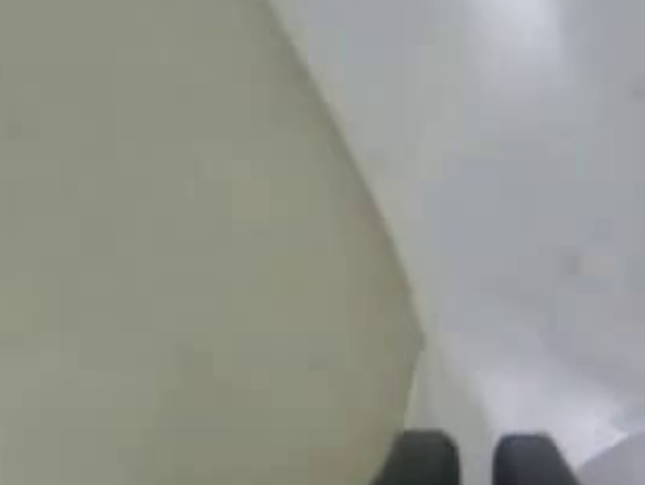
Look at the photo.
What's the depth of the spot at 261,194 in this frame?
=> 19.9cm
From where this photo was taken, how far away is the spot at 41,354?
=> 19.1cm
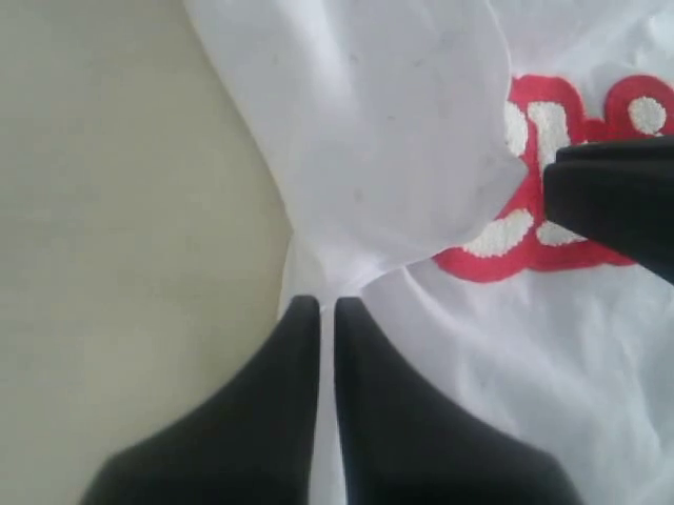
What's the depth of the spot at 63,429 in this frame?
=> 16.8cm
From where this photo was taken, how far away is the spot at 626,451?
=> 22.1cm
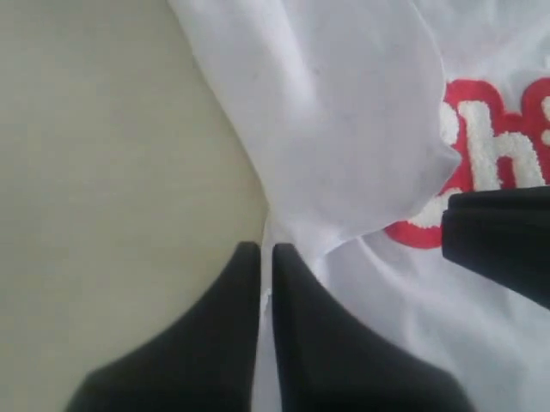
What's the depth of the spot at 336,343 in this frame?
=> 6.6cm
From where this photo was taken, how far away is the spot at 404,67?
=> 20.8cm
